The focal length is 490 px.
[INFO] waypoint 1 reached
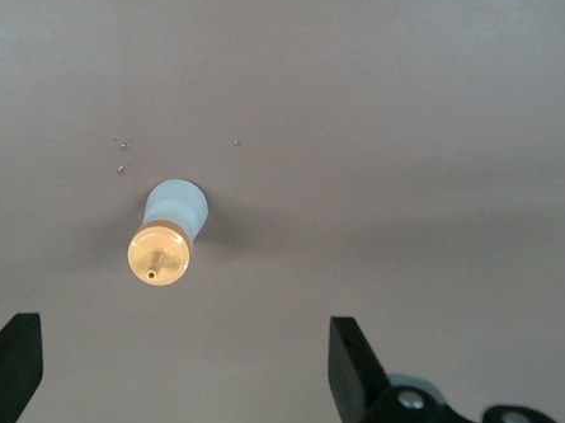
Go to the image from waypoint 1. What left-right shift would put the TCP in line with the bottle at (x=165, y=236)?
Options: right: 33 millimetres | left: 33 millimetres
left: 33 millimetres
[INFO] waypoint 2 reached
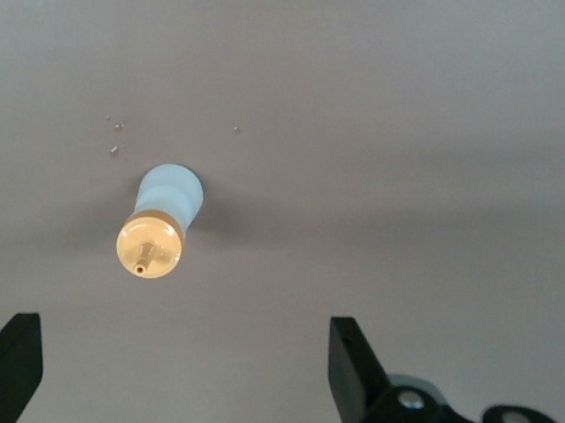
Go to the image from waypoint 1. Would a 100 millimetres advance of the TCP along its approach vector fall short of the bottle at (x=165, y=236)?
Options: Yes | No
Yes
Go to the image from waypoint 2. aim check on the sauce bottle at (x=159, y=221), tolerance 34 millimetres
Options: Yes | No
No
